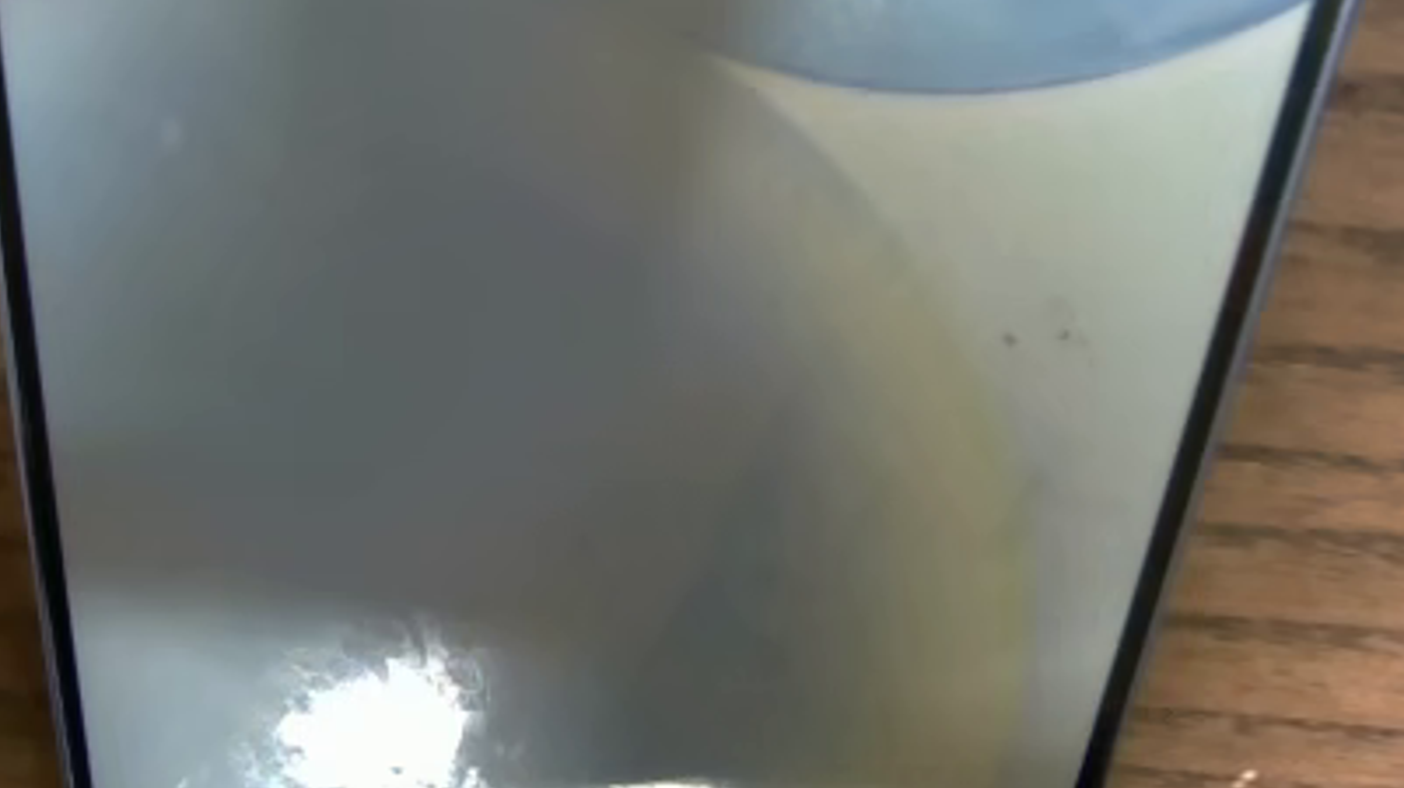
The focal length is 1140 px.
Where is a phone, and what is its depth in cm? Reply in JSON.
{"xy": [638, 225], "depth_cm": 6.4}
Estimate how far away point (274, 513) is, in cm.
7.2
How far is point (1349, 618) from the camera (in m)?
0.085
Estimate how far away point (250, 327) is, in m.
0.067
